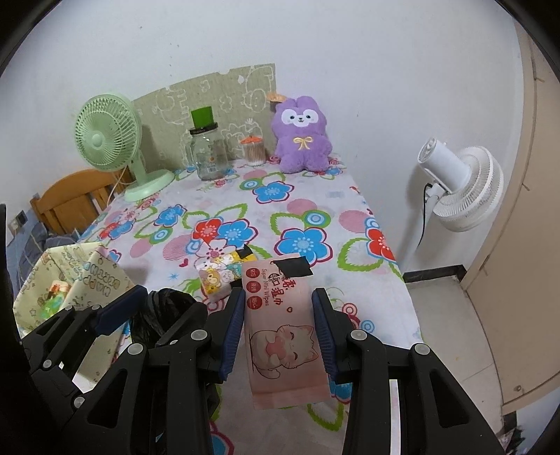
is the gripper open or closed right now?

closed on a pink pack

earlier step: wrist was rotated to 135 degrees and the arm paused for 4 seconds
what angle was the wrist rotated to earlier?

the wrist was rotated to 135 degrees.

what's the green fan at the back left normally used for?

it's used to blow air around and keep people cool.

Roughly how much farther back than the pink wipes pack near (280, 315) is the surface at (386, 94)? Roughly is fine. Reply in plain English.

Close to 353 mm.

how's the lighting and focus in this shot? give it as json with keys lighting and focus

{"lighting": "bright", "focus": "mostly sharp"}

